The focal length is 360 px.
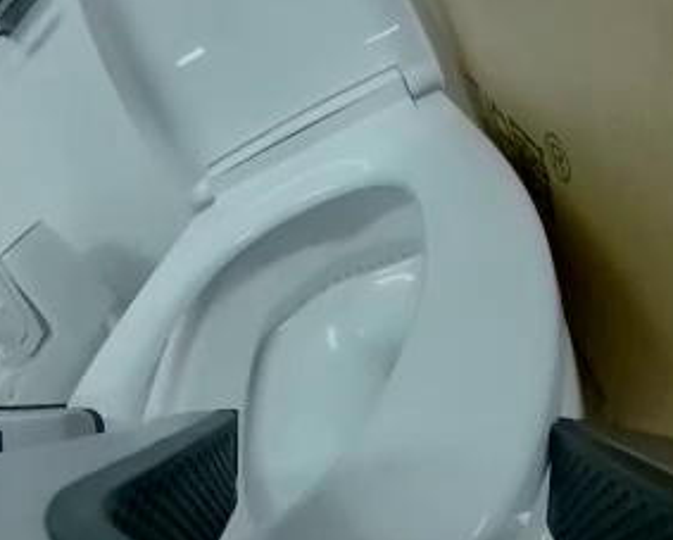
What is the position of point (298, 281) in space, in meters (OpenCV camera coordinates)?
(-0.048, 0.015, 0.453)

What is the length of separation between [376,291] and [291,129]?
237 mm

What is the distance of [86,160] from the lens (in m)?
0.867

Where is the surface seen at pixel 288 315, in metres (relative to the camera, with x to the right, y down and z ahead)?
(-0.062, 0.059, 0.471)

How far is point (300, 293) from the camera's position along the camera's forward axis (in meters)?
0.466

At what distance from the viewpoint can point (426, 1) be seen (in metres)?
0.364

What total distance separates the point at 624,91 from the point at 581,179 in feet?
0.256

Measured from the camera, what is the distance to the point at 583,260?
0.664 feet

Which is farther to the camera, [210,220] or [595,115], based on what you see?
[210,220]

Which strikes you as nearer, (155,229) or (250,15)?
(250,15)

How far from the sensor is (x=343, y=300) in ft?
1.556

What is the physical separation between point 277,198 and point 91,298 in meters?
0.809

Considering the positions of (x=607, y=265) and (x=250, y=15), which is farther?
(x=250, y=15)

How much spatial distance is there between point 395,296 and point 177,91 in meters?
0.411

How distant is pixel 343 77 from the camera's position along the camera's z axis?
428mm

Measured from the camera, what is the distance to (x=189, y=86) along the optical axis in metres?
0.453

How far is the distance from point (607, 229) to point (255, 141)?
439 millimetres

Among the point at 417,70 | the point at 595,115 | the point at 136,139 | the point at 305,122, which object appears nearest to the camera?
the point at 595,115

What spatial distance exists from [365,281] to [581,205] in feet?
1.037

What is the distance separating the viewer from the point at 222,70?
43.8 centimetres

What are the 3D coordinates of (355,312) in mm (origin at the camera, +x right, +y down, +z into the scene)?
(24, 56, 470)

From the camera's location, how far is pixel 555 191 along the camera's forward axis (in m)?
0.214

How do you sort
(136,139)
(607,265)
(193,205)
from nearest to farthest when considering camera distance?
(607,265), (193,205), (136,139)
